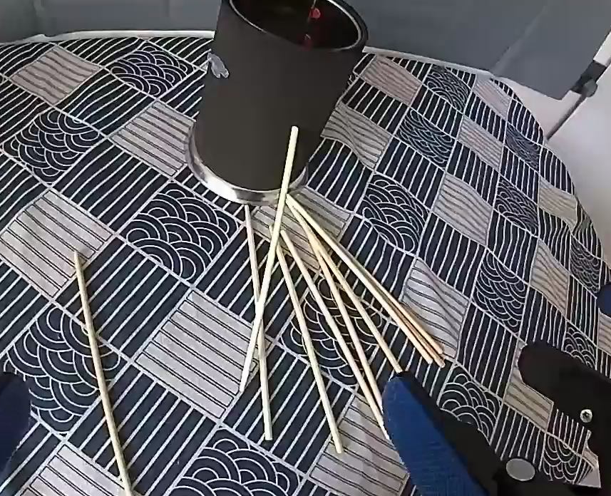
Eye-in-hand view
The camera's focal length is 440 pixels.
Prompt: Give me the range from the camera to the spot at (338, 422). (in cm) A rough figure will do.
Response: 31

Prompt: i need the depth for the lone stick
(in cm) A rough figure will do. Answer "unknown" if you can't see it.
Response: 27

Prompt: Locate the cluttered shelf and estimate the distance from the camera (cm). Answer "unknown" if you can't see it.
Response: unknown

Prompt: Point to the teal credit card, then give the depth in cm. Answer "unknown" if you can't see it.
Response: unknown

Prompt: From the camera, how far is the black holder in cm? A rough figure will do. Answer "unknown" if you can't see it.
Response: 30

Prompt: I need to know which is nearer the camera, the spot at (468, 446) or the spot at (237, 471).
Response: spot at (468, 446)

